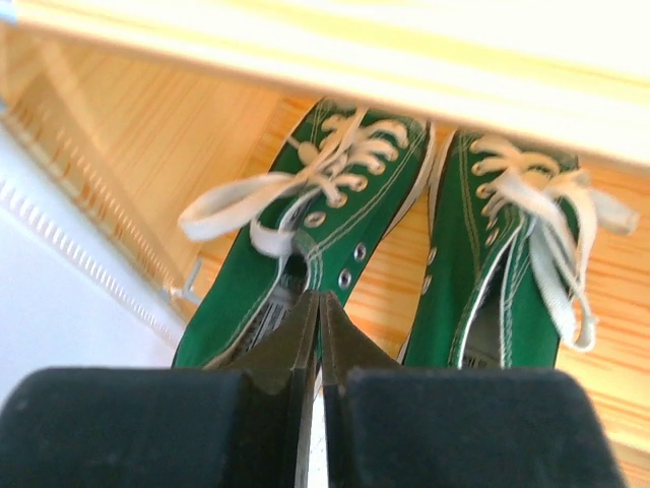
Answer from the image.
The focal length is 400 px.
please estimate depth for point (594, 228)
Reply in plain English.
Roughly 16.9 centimeters.
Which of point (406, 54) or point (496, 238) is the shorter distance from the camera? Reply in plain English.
Going with point (406, 54).
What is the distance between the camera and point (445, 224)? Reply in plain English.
Close to 20.5 centimeters.
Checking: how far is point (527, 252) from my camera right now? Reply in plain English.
18.5 centimeters or so.
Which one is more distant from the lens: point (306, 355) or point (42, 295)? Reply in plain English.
That would be point (42, 295).
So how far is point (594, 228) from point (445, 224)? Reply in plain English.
Estimated: 6.5 centimeters.
